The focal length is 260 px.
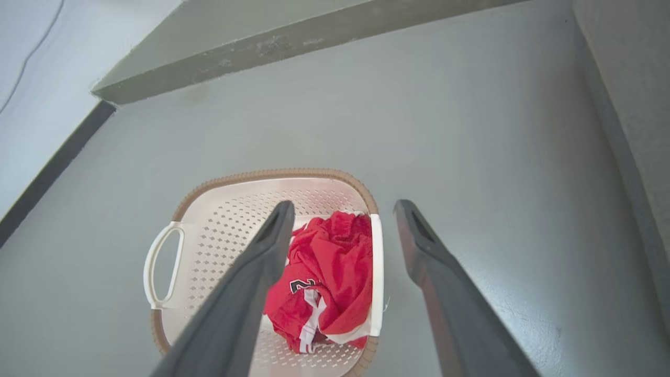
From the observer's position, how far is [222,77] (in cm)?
66.8

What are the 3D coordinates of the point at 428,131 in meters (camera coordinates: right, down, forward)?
(0.162, -0.096, 0.440)

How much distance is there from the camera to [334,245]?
31.0 centimetres

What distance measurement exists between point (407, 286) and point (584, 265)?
0.219 metres

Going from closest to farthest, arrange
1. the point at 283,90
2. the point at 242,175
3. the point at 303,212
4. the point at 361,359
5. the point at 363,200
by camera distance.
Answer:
1. the point at 361,359
2. the point at 363,200
3. the point at 242,175
4. the point at 303,212
5. the point at 283,90

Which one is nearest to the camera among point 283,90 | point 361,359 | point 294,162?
point 361,359

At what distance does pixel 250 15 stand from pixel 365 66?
1.029 feet

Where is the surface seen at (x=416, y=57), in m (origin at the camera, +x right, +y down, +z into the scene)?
(0.163, -0.256, 0.503)

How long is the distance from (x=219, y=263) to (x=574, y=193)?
52.5 centimetres

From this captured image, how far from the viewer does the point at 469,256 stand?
353 mm

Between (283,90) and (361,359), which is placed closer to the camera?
(361,359)

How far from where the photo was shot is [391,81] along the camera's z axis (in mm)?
501

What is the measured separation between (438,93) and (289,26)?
0.331m

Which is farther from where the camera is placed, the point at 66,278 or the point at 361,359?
the point at 66,278

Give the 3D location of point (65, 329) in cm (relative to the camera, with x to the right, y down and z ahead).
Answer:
(-59.4, 31.2, 53.9)

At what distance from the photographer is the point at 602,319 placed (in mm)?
286

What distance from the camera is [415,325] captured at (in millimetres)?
344

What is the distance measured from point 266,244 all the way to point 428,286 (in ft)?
0.168

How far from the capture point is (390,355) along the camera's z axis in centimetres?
34.1

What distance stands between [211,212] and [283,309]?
177 mm

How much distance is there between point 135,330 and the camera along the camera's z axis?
1.590 feet

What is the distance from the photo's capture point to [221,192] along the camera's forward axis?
369mm

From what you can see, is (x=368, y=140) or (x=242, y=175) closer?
(x=242, y=175)
